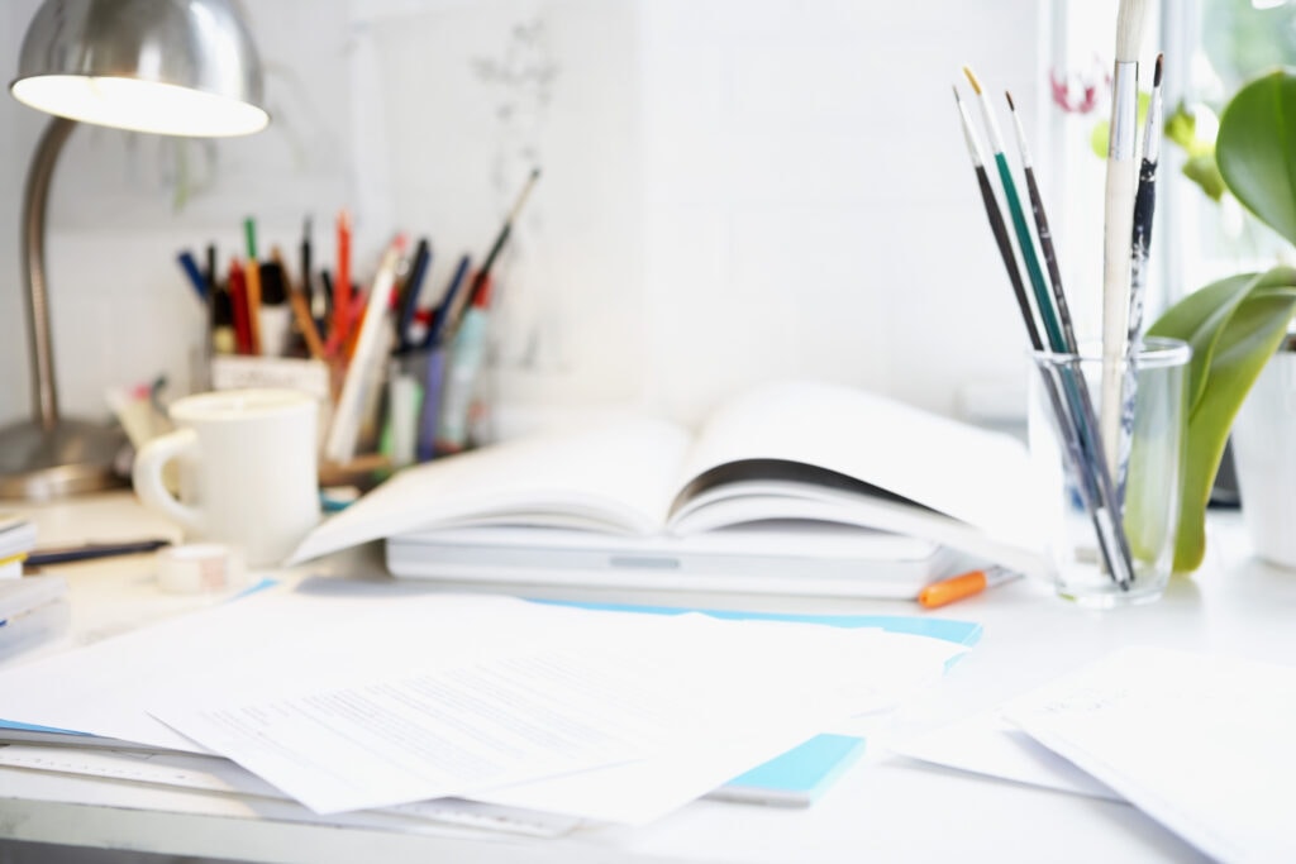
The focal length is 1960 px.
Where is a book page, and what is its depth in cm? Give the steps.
Location: (523, 488)
Opposite edges: (292, 554), (682, 457)
Size in the image = sqrt((682 - 292)^2 + (554 - 457)^2) = 402 px
True size: about 19.2 cm
Depth = focal length * true size / size in the image = 1960 * 19.2 / 402 = 93.6 cm
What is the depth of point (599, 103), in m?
1.134
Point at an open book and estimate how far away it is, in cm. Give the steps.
Location: (714, 496)
Opposite edges: (294, 553), (1025, 476)
Size in the image = sqrt((1025 - 294)^2 + (553 - 476)^2) = 735 px
True size: about 34.7 cm
Depth = focal length * true size / size in the image = 1960 * 34.7 / 735 = 92.5 cm
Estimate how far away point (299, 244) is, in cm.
119.2
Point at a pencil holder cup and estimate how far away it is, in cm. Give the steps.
Location: (1116, 483)
Opposite edges: (1100, 352), (1109, 607)
Size in the image = sqrt((1109 - 1100)^2 + (607 - 352)^2) = 255 px
True size: about 11.5 cm
Depth = focal length * true size / size in the image = 1960 * 11.5 / 255 = 88.4 cm
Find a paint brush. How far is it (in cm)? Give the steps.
Location: (1063, 410)
Opposite edges: (954, 91), (1125, 585)
Size in the image = sqrt((1125 - 954)^2 + (585 - 91)^2) = 523 px
True size: about 23.4 cm
Depth = focal length * true size / size in the image = 1960 * 23.4 / 523 = 87.7 cm
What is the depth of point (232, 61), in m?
0.960
